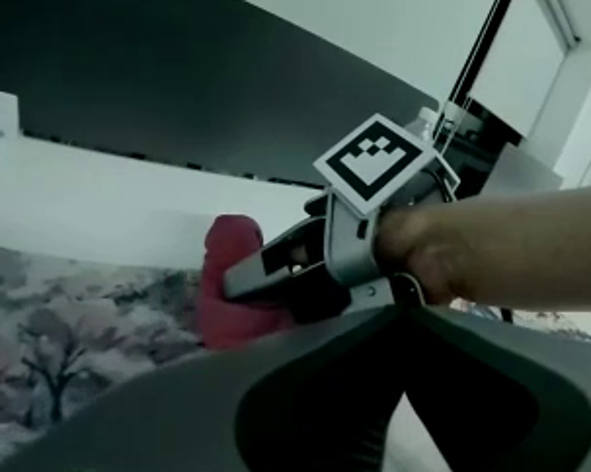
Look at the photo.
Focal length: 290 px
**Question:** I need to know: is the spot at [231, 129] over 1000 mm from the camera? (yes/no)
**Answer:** no

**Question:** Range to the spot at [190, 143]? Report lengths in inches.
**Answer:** 16.7 in

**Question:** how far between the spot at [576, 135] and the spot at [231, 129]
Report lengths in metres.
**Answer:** 1.747 m

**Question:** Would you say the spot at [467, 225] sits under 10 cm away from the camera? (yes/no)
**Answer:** no

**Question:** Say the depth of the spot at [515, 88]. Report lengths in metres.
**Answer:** 0.933 m

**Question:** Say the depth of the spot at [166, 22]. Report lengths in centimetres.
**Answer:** 31.2 cm

